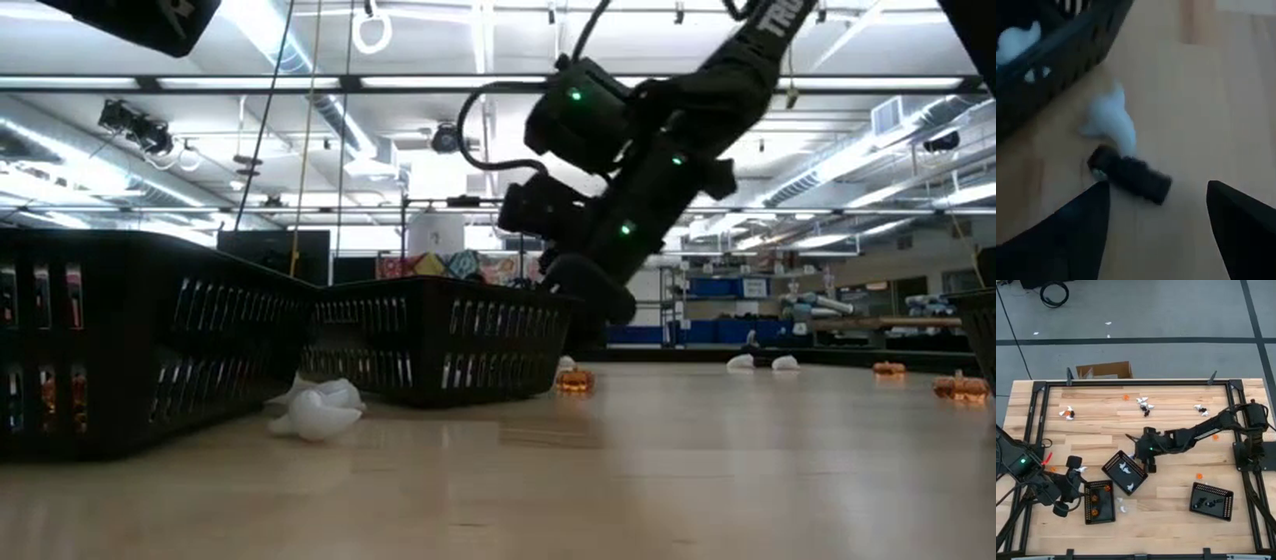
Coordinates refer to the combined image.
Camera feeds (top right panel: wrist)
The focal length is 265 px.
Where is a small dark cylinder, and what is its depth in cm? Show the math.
Location: (1130, 173)
Edges: (1090, 156), (1168, 191)
Size in the image = √((1168 - 1090)² + (191 - 156)²) = 85 px
Actual size ≈ 3.7 cm
Depth = focal length × actual size / size in the image = 265 × 3.7 / 85 = 11.5 cm
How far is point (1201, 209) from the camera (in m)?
0.120
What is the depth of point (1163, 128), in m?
0.131
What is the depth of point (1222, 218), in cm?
9.1
